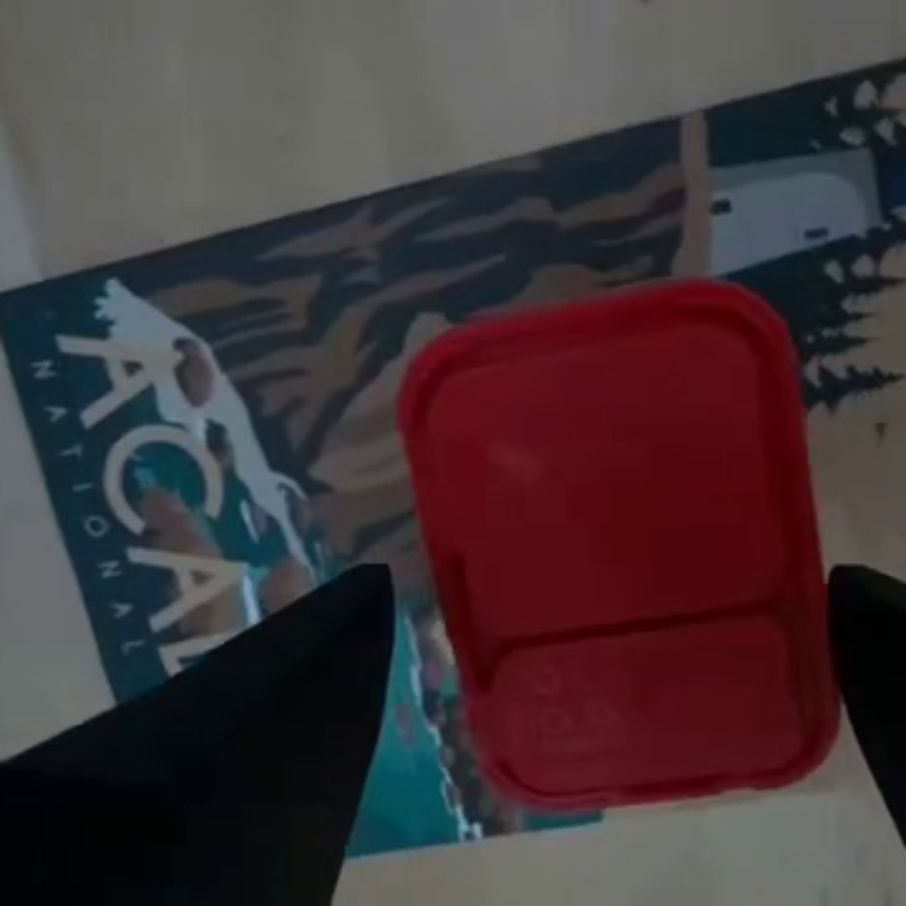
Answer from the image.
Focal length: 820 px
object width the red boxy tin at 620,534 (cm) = 4.7
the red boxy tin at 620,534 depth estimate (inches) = 3.9
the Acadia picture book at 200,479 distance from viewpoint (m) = 0.191
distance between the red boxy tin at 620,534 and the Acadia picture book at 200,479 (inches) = 5.0
